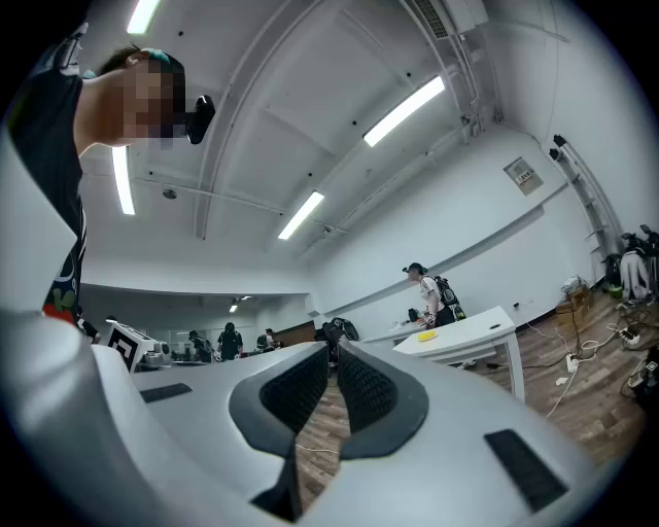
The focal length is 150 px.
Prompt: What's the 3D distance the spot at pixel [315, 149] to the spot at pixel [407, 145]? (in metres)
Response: 1.555 metres

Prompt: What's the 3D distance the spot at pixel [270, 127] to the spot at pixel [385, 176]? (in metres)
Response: 2.025 metres

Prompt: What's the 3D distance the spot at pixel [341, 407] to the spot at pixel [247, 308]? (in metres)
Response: 5.441 metres

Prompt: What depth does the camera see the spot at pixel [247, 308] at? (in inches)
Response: 227.7 inches

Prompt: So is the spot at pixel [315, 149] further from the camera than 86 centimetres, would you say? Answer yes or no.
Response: Yes

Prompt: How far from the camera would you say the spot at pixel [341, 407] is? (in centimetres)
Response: 162.1 centimetres

